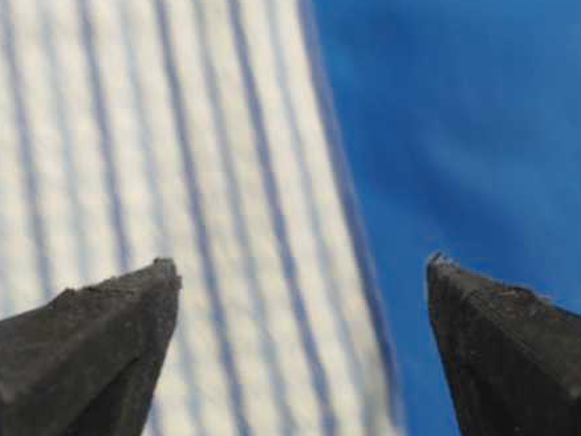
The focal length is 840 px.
Taking the point at <500, 362> as the closer one, how much farther is the towel seen at <86, 137>, in cm? 18.4 cm
Range to the point at <189, 434>, in cm? 26.9 cm
Which object, the point at <281, 76> or the point at <491, 331>, has more distance to the camera? The point at <281, 76>
Depth reading at the point at <64, 221>, in cm? 28.5 cm
